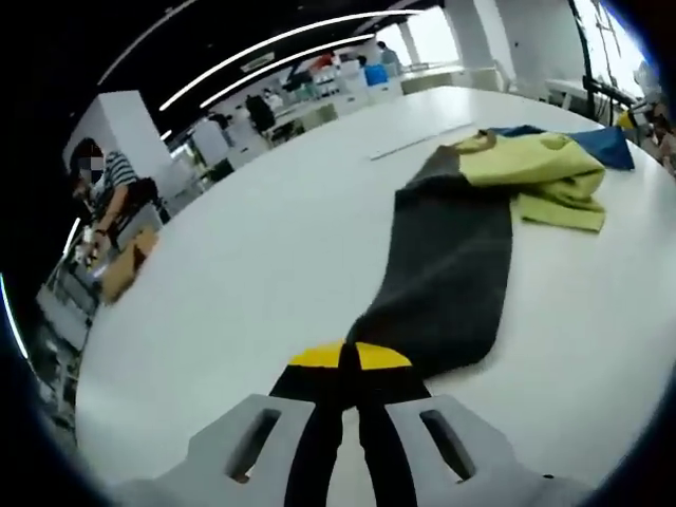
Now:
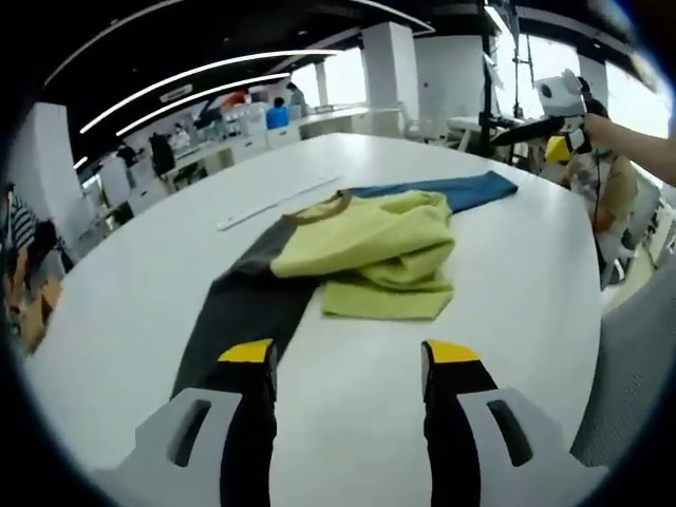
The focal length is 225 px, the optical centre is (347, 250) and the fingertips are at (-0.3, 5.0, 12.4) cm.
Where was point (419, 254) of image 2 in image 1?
[585, 176]
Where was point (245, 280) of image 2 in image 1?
[432, 193]
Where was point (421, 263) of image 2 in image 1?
[588, 183]
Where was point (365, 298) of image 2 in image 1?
[550, 209]
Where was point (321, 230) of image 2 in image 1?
[484, 158]
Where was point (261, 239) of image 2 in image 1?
[428, 163]
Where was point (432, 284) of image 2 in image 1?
[591, 205]
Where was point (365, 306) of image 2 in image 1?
[552, 216]
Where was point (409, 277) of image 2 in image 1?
[581, 193]
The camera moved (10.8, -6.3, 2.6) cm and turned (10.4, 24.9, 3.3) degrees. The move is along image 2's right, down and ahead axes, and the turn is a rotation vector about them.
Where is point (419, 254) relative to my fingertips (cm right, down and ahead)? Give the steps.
Same point in image 1: (585, 176)
Lens distortion: too large to triangulate
Estimated depth ≈ 21.0 cm
Right of the camera ≈ 7.1 cm
Down from the camera ≈ 0.4 cm
From the fingertips = (right, down, depth) − fingertips = (7.1, 0.4, 21.0) − (-0.3, 5.0, 12.4) = (7.4, -4.6, 8.6) cm
If I closed now, would that point be between the fingertips? no
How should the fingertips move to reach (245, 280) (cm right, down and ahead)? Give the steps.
Same point in image 1: (432, 193)
Lens distortion: too large to triangulate
Estimated depth ≈ 25.3 cm
Right of the camera ≈ -12.4 cm
Down from the camera ≈ 3.7 cm
From the fingertips = (right, down, depth) − fingertips = (-12.4, 3.7, 25.3) − (-0.3, 5.0, 12.4) = (-12.1, -1.3, 12.9) cm
If I closed now, would that point be between the fingertips? no
